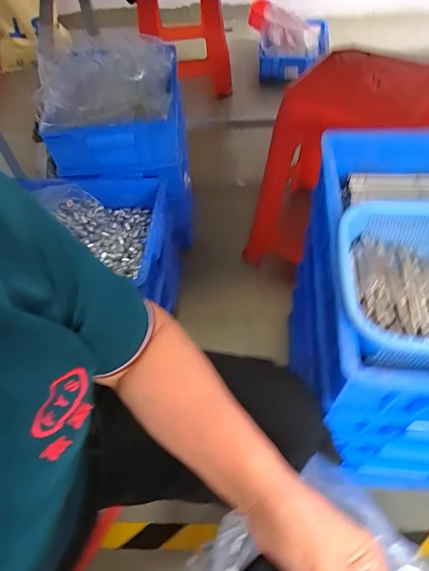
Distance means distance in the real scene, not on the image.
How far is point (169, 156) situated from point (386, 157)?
46.6 cm

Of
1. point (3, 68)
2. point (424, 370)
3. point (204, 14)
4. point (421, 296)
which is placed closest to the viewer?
point (424, 370)

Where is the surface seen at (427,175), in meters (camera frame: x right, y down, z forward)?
(0.339, -0.176, 0.591)

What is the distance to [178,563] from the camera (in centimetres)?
67.1

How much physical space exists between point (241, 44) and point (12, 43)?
3.362ft

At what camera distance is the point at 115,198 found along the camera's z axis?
894mm

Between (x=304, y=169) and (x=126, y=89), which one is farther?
(x=304, y=169)

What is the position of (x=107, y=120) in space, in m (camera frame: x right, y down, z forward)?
(-0.236, -0.363, 0.817)

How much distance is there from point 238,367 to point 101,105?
0.69m

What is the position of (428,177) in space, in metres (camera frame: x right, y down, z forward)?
(0.339, -0.171, 0.588)

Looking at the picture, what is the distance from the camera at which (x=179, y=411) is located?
1.118 feet

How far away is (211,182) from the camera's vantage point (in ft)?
4.53

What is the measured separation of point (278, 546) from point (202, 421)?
10.5cm

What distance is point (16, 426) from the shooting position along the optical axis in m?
0.23

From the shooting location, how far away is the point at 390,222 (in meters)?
0.49

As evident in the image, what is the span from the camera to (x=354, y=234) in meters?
0.48

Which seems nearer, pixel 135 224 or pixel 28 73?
pixel 135 224

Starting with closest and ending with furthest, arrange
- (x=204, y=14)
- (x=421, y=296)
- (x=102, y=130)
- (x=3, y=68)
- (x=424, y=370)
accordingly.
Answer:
(x=424, y=370), (x=421, y=296), (x=102, y=130), (x=204, y=14), (x=3, y=68)

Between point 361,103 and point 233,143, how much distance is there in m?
0.53

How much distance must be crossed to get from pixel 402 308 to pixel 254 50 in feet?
5.66

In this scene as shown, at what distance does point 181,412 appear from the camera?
339mm

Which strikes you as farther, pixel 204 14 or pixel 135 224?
pixel 204 14

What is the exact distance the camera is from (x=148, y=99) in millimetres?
866
